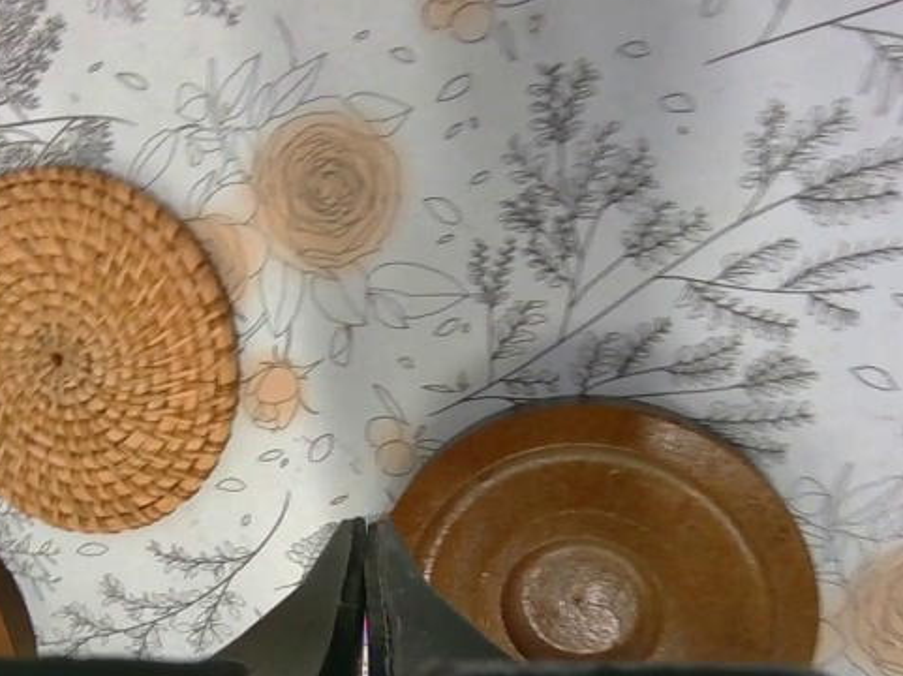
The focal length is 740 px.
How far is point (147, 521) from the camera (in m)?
0.22
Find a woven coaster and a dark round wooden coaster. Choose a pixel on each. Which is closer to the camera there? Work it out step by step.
Woven coaster: pixel (74, 323), depth ≈ 20.8 cm
Dark round wooden coaster: pixel (586, 530), depth ≈ 18.4 cm
Compare the depths: 18.4 < 20.8
Answer: dark round wooden coaster
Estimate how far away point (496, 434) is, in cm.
17.9
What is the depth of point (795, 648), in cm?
17.7
